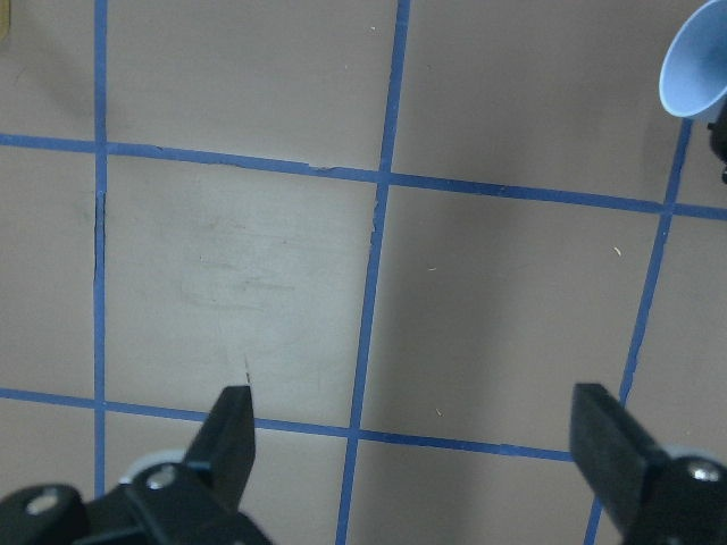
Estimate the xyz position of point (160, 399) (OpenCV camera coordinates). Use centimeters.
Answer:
(-19.7, 11.9, 49.3)

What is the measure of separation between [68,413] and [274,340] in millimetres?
211

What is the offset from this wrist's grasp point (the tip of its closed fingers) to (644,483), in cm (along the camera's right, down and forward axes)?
(4.4, 0.4, -5.2)

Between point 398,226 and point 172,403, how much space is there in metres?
0.266

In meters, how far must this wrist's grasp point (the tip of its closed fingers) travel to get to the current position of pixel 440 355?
0.324

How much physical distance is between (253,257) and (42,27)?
9.78 inches

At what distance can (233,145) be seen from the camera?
0.442 metres

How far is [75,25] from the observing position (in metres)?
0.425

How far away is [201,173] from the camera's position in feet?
1.468

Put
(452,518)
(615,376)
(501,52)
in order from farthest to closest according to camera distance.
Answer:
(452,518), (615,376), (501,52)

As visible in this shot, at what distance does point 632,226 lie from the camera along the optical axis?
1.470ft

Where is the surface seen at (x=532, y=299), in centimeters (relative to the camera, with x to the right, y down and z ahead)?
(13.9, 2.5, 46.4)

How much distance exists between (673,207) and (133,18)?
18.38 inches

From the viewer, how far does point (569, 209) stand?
1.464 ft

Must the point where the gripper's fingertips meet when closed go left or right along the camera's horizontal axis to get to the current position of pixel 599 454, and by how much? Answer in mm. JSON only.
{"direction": "right", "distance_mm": 43}

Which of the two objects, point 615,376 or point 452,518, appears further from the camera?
point 452,518

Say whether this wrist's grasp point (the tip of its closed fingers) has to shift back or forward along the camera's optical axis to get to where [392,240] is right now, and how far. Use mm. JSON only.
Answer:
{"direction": "forward", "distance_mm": 297}

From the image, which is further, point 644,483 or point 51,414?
point 51,414

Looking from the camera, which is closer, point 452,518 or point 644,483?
point 644,483

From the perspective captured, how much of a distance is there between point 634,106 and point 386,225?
0.222 metres

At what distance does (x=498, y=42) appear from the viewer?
420mm

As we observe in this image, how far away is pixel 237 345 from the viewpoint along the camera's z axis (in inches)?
18.89

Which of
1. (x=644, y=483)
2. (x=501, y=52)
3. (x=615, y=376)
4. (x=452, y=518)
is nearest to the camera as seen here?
(x=644, y=483)

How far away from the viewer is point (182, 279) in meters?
0.468

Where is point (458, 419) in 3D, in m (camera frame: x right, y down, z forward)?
(0.079, 0.137, 0.490)

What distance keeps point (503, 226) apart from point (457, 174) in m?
0.060

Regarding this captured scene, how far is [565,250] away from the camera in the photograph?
45.4 cm
